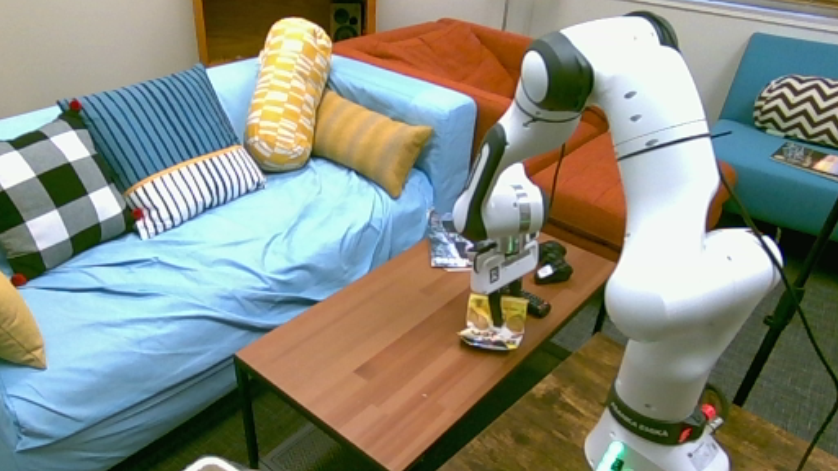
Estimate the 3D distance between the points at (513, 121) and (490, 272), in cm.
35.7
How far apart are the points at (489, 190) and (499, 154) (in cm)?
8.0
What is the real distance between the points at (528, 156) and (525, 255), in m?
0.360
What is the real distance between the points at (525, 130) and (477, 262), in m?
0.336
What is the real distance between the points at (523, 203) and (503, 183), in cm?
8.4
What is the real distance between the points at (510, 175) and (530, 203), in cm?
8.2
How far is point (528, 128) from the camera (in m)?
1.027
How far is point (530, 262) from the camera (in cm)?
140.1
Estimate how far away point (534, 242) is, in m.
1.390
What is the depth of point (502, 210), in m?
1.187
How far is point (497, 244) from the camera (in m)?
1.316
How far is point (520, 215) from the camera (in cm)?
119.3
